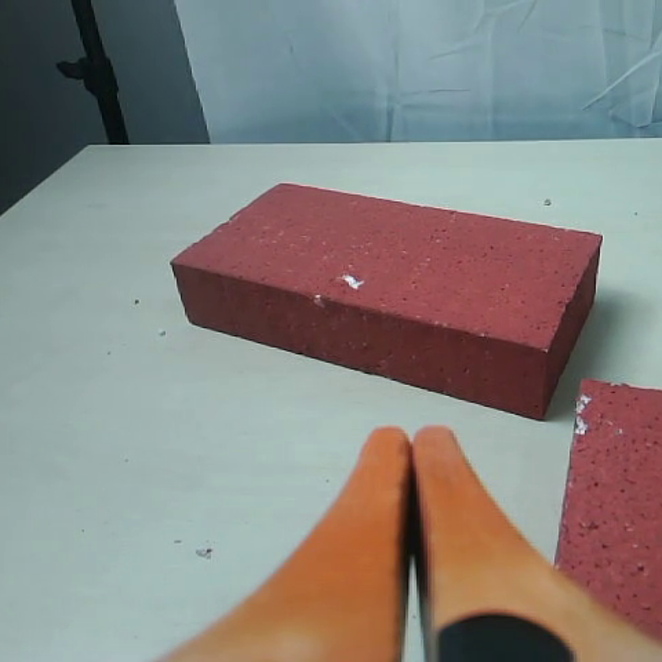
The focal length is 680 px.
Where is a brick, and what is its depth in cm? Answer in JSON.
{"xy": [458, 304], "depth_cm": 36.4}
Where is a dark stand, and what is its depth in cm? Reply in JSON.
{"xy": [94, 69], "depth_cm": 71.1}
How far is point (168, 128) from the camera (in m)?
0.754
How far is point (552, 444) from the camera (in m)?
0.343
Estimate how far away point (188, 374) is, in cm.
40.5
